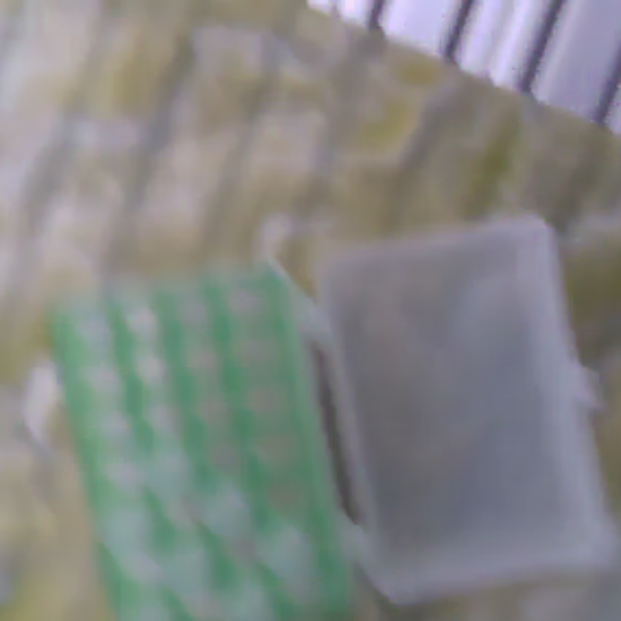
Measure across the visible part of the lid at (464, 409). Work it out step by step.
True size ≈ 17.0 cm
Endpoints: (435, 236), (495, 583)
Apparent size = √((495 − 435)² + (583 − 236)²) = 352 px
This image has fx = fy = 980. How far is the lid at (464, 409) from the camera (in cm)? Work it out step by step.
Distance from the camera = focal length × true size / apparent size = 980 × 17.0 / 352 = 47.3 cm
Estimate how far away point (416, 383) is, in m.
0.477
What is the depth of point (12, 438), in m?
0.479
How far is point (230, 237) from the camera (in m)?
0.477
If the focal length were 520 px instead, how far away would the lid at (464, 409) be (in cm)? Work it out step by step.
Distance from the camera = focal length × true size / apparent size = 520 × 17.0 / 352 = 25.1 cm
